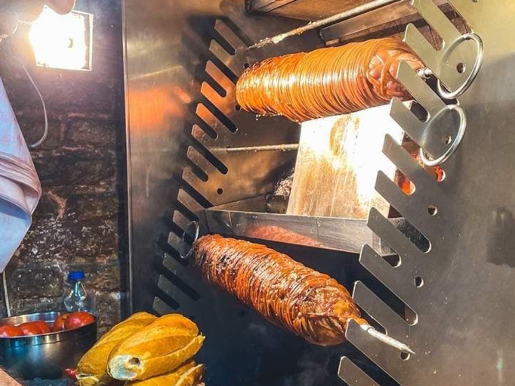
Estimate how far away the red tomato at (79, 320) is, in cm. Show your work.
Endpoints: (63, 323), (95, 317)
True span ≈ 13.7 cm
Span in pixels = √((95 - 63)² + (323 - 317)²) = 33 px
Focal length ≈ 710 px
Depth = focal length · true span / span in pixels = 710 · 13.7 / 33 = 294.8 cm
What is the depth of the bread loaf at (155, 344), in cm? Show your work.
Endpoints: (114, 380), (194, 323)
True span ≈ 33.5 cm
Span in pixels = √((194 - 114)² + (380 - 323)²) = 98 px
Depth = focal length · true span / span in pixels = 710 · 33.5 / 98 = 242.7 cm
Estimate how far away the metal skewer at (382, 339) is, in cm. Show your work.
Endpoints: (359, 324), (412, 354)
True span ≈ 15.8 cm
Span in pixels = √((412 - 359)² + (354 - 324)²) = 61 px
Depth = focal length · true span / span in pixels = 710 · 15.8 / 61 = 183.9 cm
